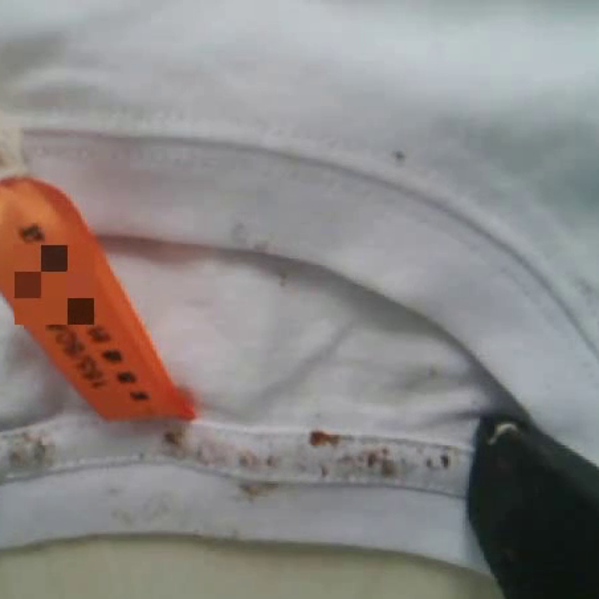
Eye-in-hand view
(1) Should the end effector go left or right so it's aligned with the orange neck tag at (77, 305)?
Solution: left
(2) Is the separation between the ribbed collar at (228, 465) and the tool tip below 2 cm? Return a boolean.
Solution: True
